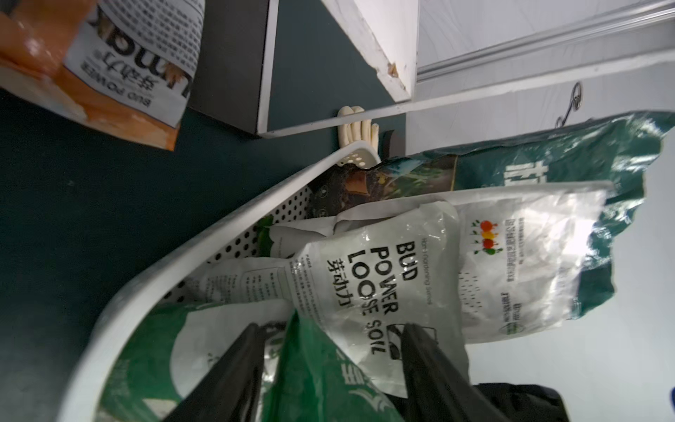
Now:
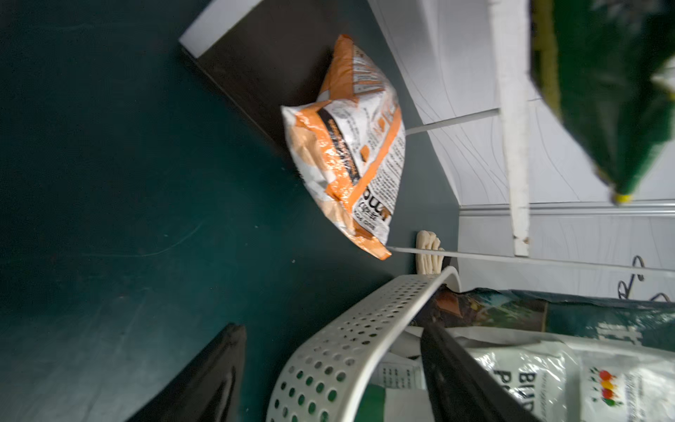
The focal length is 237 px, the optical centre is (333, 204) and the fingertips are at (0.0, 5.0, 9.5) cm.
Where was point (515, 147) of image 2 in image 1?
out of view
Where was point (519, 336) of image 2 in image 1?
[402, 204]
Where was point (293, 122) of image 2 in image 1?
out of view
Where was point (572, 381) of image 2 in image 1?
[453, 239]
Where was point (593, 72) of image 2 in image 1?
out of view
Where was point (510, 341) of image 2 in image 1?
[393, 212]
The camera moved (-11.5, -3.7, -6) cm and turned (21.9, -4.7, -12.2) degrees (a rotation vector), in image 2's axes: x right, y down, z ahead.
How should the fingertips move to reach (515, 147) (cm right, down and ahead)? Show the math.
In image 1: out of view, so can't triangulate
Depth ≈ 12.9 cm
Right of the camera ≈ 10.0 cm
Down from the camera ≈ -2.9 cm
Offset = (right, down, depth) − fingertips = (10.0, -2.9, 12.9) − (0.0, 5.0, 9.5) = (10.0, -7.9, 3.4) cm
Between the fingers? no
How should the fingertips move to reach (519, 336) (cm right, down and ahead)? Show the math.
In image 1: (402, 204)
Lens distortion: small
Corrected for the turn = (402, 204) rotated by (-21.9, 4.7, 12.2) degrees = (419, 320)
Disparity in x = 419 − 519 = -100 px
Pixels from centre = 419 − 333 = 86 px
Depth = (focal length × move right − pixels from centre × move ahead) ÷ disparity = (237 × (-11.5) − 86 × (-6)) ÷ (-100) = (-2725.5 − (-516)) ÷ (-100) = -2209.5 ÷ (-100) = 22.1 cm
Right of the camera ≈ 17.4 cm
Down from the camera ≈ 11.5 cm
Offset = (right, down, depth) − fingertips = (17.4, 11.5, 22.1) − (0.0, 5.0, 9.5) = (17.4, 6.5, 12.6) cm
Between the fingers? no
